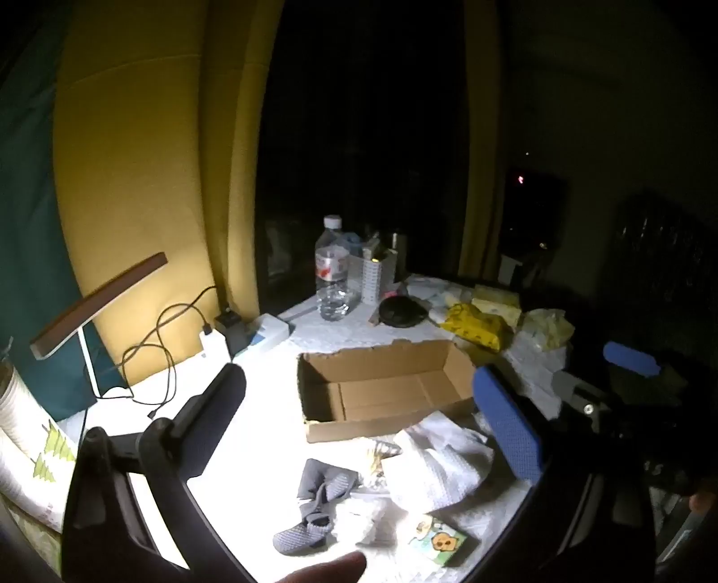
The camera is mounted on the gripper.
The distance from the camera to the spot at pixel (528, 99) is 1.396 metres.
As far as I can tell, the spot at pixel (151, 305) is 0.322 metres from the camera.
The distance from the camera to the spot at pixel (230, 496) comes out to 0.237 metres.
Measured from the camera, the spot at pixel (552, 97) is 1.274 metres away.
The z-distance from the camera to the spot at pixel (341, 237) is 0.528 metres.
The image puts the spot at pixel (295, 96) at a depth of 0.479 metres.
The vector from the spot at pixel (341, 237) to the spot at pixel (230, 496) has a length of 0.475 metres.
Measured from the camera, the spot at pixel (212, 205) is 0.347 metres away.
